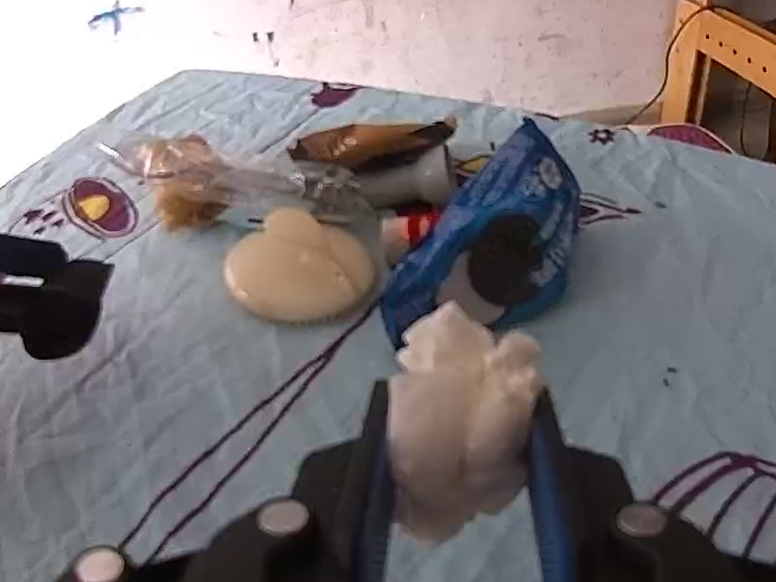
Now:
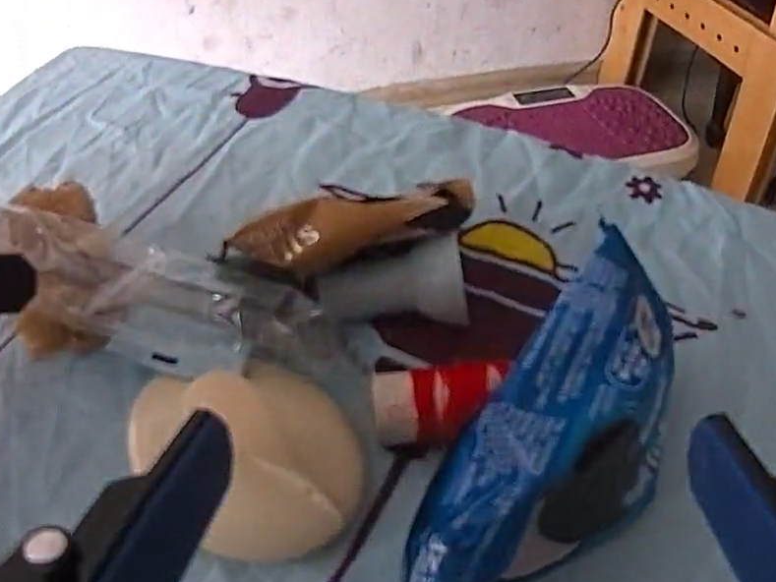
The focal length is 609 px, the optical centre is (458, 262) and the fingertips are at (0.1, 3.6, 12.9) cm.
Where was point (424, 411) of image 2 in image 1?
[413, 235]
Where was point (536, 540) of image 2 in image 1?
[469, 289]
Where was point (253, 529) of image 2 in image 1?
[297, 299]
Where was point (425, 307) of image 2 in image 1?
[426, 195]
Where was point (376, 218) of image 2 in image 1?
[392, 133]
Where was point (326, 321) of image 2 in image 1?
[358, 192]
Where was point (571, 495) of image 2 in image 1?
[487, 255]
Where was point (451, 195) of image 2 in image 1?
[445, 124]
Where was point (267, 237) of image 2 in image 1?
[322, 141]
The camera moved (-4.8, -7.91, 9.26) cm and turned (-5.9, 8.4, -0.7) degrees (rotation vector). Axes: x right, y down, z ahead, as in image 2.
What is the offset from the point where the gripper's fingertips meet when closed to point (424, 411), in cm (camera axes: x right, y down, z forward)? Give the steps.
In image 1: (413, 235)
Lens distortion: small
With the camera's turn undone = (413, 235) rotated by (5.9, -8.4, 0.7) degrees = (321, 169)
Parallax in y = 169 - 411 = -242 px
Pixels from centre = 169 - 262 = -93 px
Depth = (focal length · move down - pixels from centre · move ahead) / parallax = (609 · (-7.91) - (-93) · 9.26) / (-242) = (-4817.19 - (-861.18)) / (-242) = -3956.01 / (-242) = 16.3 cm
Right of the camera = (x - centre x) · depth / focal length = (424 - 458) · 16.3 / 609 = -0.9 cm
Down from the camera = (y - centre y) · depth / focal length = (411 - 262) · 16.3 / 609 = 4.0 cm
From the fingertips = (right, down, depth) - fingertips = (-0.9, 4.0, 16.3) - (0.1, 3.6, 12.9) = (-1.0, 0.4, 3.4) cm
Between the fingers? no
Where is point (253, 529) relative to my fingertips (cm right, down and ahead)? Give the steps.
In image 1: (297, 299)
Lens distortion: too large to triangulate
Depth ≈ 14.0 cm
Right of the camera ≈ -5.3 cm
Down from the camera ≈ 6.9 cm
From the fingertips = (right, down, depth) - fingertips = (-5.3, 6.9, 14.0) - (0.1, 3.6, 12.9) = (-5.4, 3.3, 1.1) cm
Between the fingers? no
